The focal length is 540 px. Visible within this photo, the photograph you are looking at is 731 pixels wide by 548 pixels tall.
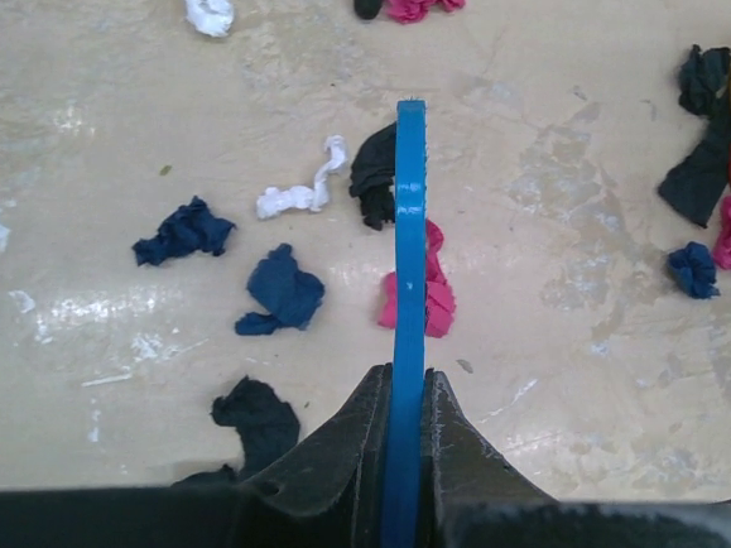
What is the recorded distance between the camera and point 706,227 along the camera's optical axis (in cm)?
42.3

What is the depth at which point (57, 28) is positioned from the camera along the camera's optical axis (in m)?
0.362

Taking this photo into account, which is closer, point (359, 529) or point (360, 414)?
point (359, 529)

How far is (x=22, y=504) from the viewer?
0.118 ft

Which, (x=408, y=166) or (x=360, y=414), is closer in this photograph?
(x=360, y=414)

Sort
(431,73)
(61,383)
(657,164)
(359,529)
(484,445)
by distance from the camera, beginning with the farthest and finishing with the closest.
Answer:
(657,164) → (431,73) → (61,383) → (484,445) → (359,529)

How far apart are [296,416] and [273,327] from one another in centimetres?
5.8

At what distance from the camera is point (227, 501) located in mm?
35

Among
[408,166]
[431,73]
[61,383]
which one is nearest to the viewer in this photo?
[408,166]

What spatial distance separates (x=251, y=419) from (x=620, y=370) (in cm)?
27.6

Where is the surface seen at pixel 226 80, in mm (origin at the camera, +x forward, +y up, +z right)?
(376, 128, -90)

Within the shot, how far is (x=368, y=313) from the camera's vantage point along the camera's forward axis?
375mm

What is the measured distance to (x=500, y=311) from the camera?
1.283 feet

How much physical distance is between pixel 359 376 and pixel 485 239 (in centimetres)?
13.5

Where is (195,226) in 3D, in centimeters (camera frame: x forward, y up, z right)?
(34.7, 2.8, -10.2)

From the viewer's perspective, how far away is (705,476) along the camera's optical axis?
0.406 metres

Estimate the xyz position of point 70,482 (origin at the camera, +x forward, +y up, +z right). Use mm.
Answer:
(335, -121, -170)

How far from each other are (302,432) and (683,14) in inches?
18.58

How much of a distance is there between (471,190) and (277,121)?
144mm

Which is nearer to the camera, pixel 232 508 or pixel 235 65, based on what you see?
pixel 232 508

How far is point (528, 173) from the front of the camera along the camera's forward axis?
407 mm

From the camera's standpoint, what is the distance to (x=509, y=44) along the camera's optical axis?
416 mm

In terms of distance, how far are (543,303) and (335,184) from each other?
17.6cm
